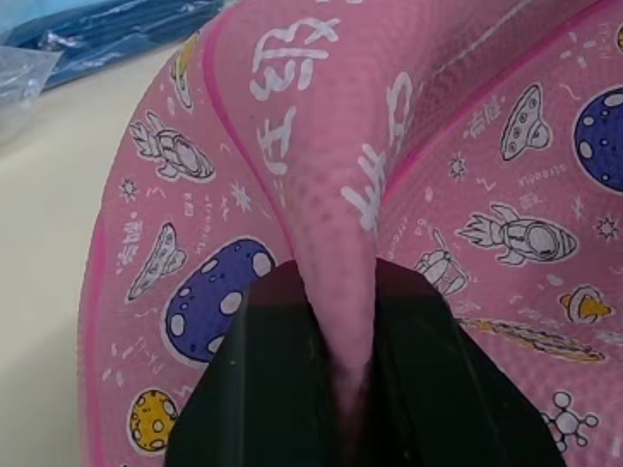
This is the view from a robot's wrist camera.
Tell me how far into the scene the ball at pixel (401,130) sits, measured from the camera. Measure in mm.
90 mm
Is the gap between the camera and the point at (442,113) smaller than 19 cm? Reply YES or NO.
YES
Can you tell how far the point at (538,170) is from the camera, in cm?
14 cm
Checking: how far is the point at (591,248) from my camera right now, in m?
0.14 m
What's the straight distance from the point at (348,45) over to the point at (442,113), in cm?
4 cm
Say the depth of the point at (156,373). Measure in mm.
116 mm
